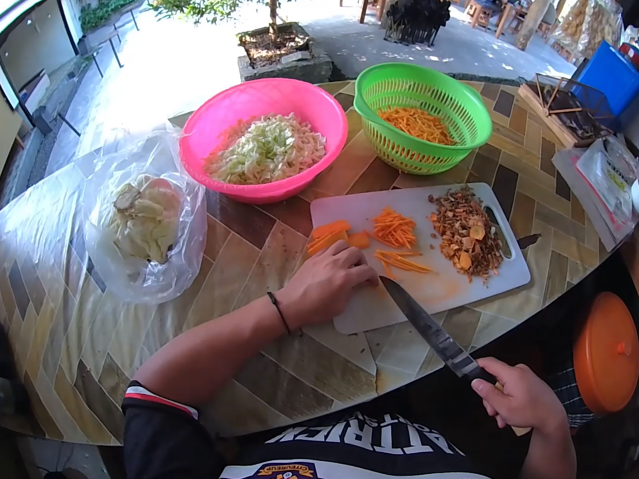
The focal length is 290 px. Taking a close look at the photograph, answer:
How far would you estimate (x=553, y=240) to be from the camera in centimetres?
41.7

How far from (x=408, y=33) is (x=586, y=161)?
9.280ft

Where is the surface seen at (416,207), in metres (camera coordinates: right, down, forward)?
(0.150, -0.050, 0.421)

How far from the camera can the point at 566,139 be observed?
21.28 inches

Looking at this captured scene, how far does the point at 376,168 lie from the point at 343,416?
0.389 metres

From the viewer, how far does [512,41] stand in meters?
3.257

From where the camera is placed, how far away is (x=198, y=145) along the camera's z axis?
40.7 centimetres

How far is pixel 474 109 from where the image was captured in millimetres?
403

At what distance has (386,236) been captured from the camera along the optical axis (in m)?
0.393

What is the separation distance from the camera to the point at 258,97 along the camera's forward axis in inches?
17.97

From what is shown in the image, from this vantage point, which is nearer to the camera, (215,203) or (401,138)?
(401,138)

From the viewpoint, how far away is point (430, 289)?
363 mm

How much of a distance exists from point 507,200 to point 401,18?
282.2cm

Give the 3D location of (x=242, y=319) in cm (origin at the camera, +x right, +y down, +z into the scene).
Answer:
(-8.4, 8.5, 29.1)

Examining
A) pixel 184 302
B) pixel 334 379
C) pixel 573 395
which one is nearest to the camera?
pixel 334 379

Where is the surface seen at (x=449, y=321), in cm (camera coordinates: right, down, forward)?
(17.8, 11.5, 35.2)

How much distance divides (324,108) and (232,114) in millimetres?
169

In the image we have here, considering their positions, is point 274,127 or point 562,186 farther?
point 562,186

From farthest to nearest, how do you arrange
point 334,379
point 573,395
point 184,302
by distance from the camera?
1. point 573,395
2. point 184,302
3. point 334,379

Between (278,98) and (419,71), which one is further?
(278,98)

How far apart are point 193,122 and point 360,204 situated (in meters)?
0.297

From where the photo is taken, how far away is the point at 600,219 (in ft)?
1.388

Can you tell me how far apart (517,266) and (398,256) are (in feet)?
0.702
